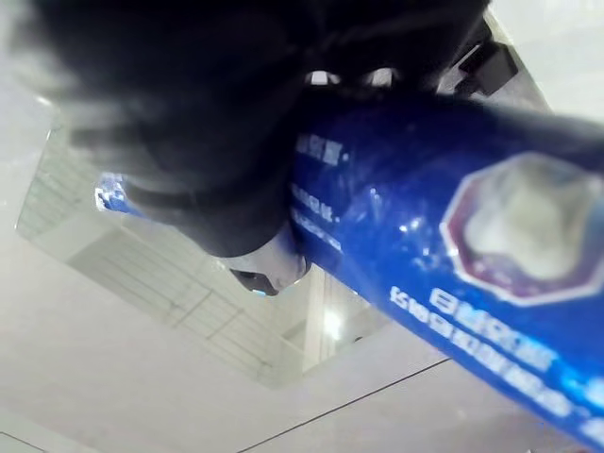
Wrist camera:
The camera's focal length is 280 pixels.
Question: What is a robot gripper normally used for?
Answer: It is used to grasp, hold and move objects.

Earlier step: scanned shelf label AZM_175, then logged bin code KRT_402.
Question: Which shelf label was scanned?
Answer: The scanned shelf label was AZM_175.

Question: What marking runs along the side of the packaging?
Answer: Lines of white printed characters

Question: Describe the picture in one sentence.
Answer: A blurry close-up shows a dark gripper-like shape beside a shiny blue package with white printing, above a pale surface with thin dark lines and a reflective panel.

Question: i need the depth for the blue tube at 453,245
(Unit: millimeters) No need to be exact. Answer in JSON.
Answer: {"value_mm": 56}

